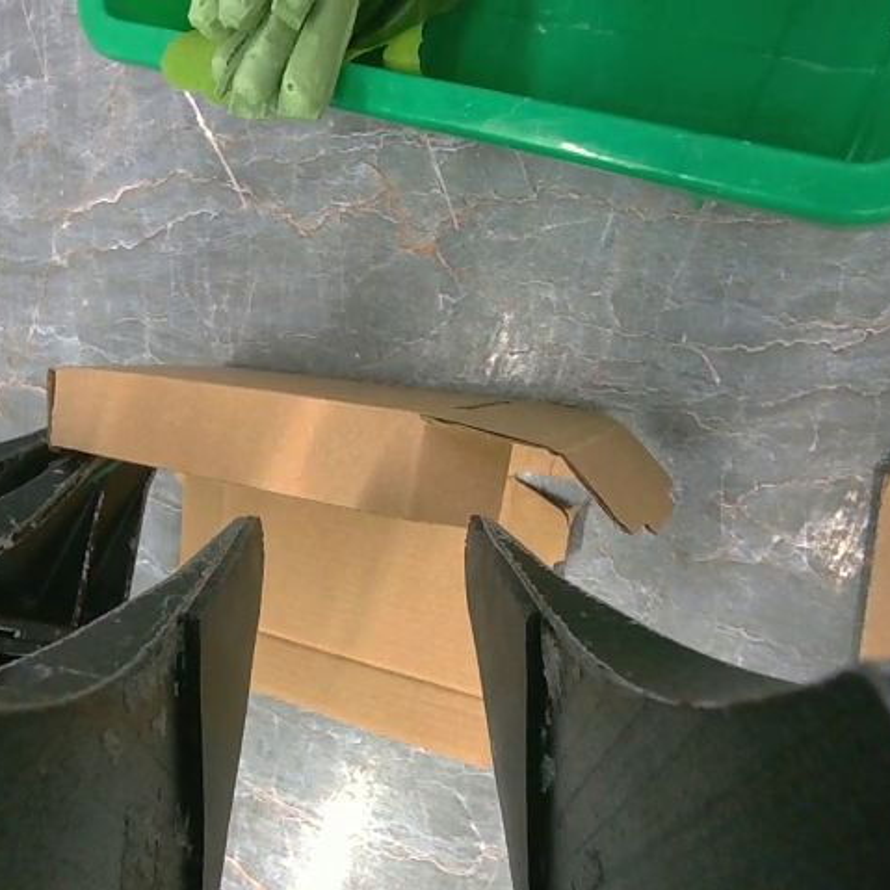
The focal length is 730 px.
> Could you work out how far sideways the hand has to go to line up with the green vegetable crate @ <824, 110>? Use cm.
Right: 12.5 cm
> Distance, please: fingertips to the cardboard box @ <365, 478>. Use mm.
About 26 mm
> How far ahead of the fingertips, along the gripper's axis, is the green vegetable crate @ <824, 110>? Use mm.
About 110 mm
